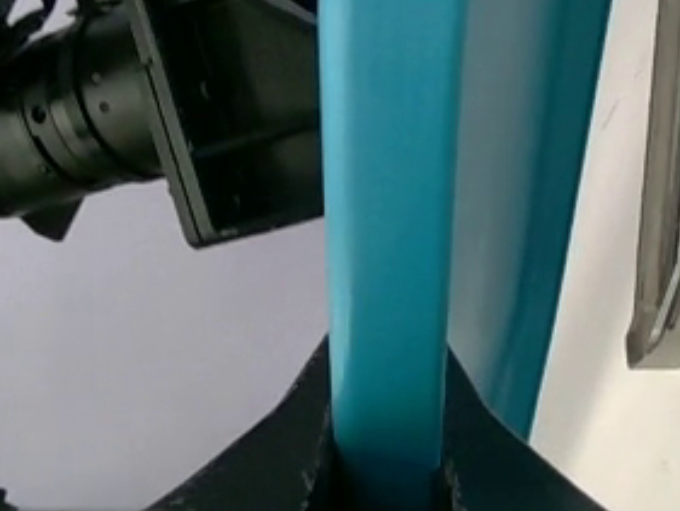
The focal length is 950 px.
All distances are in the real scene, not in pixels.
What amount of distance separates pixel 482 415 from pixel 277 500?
0.031m

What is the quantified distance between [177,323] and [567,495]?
2.674 feet

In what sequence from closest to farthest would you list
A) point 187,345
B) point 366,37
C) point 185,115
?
point 366,37 → point 185,115 → point 187,345

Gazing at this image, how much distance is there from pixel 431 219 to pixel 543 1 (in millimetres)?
142

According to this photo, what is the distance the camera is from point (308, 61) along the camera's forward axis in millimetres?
241

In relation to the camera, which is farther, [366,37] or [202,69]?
[202,69]

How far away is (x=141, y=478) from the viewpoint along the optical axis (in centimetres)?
96.8

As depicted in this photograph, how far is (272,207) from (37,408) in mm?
725

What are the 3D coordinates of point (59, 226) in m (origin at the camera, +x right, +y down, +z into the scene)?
(-0.108, -0.011, 0.373)

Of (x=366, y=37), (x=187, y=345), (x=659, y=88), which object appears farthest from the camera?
(x=187, y=345)

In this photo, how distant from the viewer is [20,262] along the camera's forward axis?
829mm

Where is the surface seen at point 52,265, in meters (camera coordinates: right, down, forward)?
(-0.247, 0.008, 0.834)

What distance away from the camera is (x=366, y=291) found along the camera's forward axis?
0.086m

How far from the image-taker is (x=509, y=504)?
7.9cm

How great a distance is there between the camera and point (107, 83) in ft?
0.972

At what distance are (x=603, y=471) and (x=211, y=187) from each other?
13.56 inches

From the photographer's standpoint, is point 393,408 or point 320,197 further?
point 320,197

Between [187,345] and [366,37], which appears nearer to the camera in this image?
[366,37]

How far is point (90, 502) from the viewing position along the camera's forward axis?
0.978 meters

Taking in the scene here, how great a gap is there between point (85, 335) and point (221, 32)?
0.670 metres

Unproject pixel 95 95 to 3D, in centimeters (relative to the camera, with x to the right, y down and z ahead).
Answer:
(-7.5, -5.0, 29.9)

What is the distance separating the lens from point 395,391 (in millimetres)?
90

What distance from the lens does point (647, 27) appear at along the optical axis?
1.664 feet
